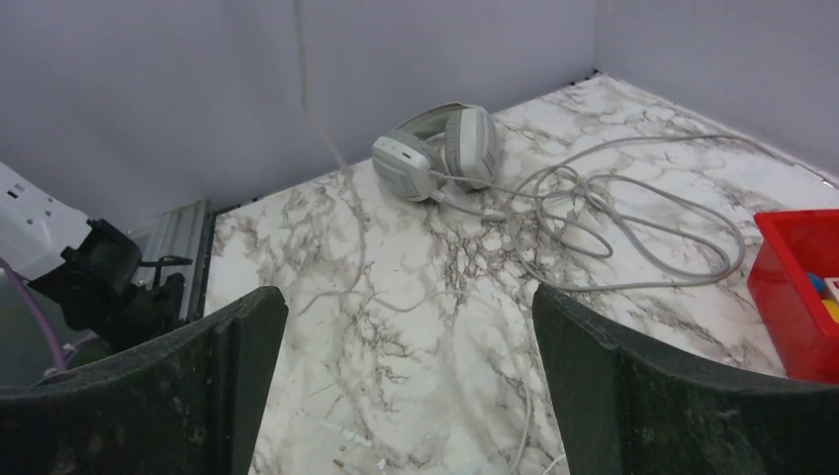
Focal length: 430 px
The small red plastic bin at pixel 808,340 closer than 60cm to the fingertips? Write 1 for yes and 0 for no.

1

